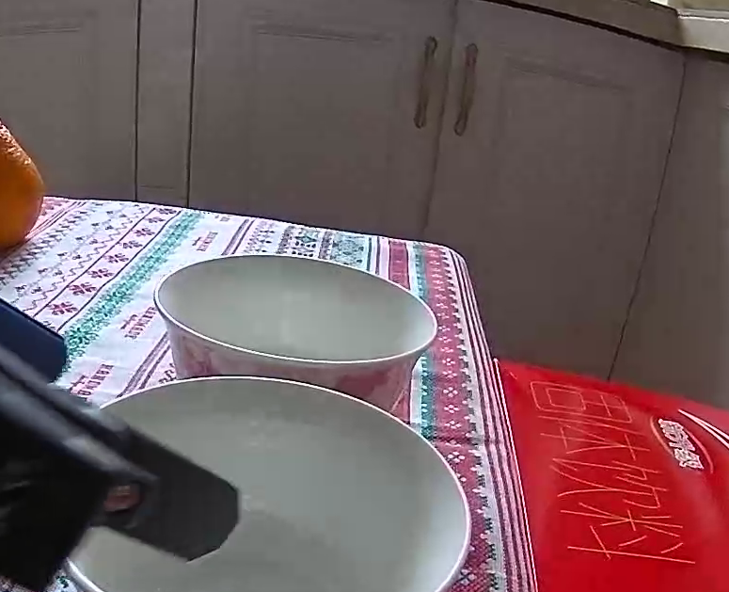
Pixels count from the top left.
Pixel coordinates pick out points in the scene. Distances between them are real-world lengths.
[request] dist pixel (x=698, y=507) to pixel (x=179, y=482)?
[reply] Roughly 27.5 cm.
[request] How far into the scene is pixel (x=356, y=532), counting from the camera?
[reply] Roughly 19.8 cm.
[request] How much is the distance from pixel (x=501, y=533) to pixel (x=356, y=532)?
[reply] Roughly 7.5 cm.
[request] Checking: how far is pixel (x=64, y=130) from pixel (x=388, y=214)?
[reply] Roughly 54.2 cm.
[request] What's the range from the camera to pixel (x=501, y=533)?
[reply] Roughly 24.7 cm.
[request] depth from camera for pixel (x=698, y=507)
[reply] Roughly 30.1 cm.
